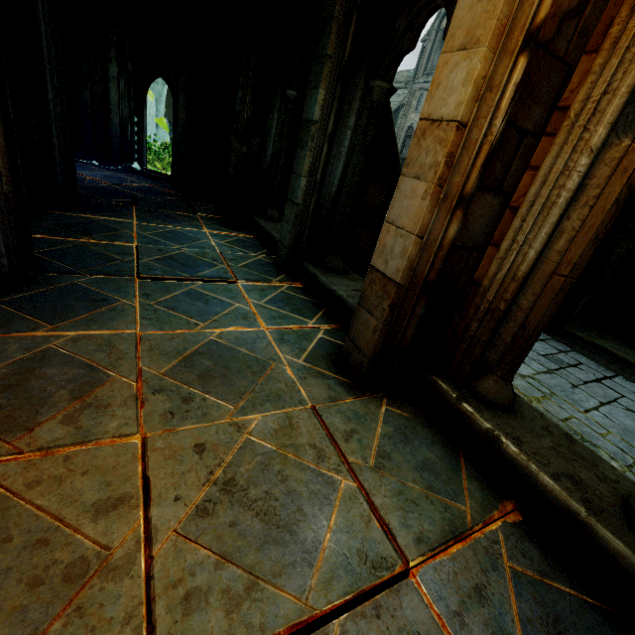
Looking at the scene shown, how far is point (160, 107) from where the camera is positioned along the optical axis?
1789 cm

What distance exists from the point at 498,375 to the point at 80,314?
3320 millimetres

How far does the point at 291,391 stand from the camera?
242 centimetres

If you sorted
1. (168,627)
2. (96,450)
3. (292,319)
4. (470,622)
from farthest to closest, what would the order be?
(292,319) → (96,450) → (470,622) → (168,627)

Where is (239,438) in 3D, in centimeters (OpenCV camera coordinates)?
(-47, 73, 192)

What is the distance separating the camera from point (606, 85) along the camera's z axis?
65.8 inches

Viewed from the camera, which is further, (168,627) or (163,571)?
(163,571)

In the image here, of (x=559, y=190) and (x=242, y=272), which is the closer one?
(x=559, y=190)

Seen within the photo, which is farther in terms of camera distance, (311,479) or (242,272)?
(242,272)

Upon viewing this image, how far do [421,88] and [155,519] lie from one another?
46.9 m

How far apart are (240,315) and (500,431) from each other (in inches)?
97.1

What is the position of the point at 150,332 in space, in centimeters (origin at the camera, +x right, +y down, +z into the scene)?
(-139, 13, 264)

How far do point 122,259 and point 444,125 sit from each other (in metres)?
3.62

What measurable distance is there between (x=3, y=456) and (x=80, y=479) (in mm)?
384

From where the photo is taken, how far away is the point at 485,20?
1.67 meters

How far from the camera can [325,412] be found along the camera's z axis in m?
2.29

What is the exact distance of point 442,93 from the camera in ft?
6.27

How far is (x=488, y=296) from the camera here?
7.34 ft

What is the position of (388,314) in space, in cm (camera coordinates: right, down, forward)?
(53, -3, 237)

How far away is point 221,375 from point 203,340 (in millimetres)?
481

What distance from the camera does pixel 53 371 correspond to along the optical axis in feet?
6.64

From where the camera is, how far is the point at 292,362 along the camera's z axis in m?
2.78

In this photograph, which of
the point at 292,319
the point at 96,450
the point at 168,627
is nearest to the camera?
the point at 168,627
